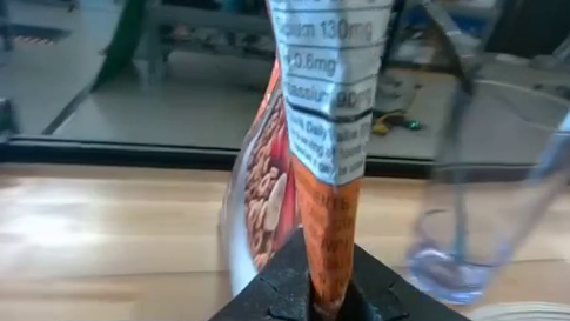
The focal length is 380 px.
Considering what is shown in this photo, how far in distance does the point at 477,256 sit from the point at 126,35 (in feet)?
9.722

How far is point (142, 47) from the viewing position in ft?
10.058

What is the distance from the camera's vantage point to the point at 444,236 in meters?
0.258

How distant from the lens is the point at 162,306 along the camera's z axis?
0.237m

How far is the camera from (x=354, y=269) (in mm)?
76

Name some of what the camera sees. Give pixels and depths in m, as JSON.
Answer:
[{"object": "orange cereal box", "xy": [316, 139], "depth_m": 0.064}]

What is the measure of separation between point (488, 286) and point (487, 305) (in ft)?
0.080

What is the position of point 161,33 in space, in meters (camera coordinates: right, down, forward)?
(-0.975, -0.999, 3.034)

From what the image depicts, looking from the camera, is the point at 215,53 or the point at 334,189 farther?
the point at 215,53

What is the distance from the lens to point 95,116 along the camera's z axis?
2314 mm

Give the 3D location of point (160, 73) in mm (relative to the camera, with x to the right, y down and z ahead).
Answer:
(-1012, -703, 3108)

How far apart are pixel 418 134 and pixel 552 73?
10.149 ft

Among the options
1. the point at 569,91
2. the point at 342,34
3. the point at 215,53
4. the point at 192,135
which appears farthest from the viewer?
the point at 569,91

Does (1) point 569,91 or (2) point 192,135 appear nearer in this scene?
(2) point 192,135

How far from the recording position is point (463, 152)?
0.756ft

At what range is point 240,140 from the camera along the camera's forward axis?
2.324 meters

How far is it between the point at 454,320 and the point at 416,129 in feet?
9.904

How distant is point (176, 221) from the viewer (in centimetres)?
30.9
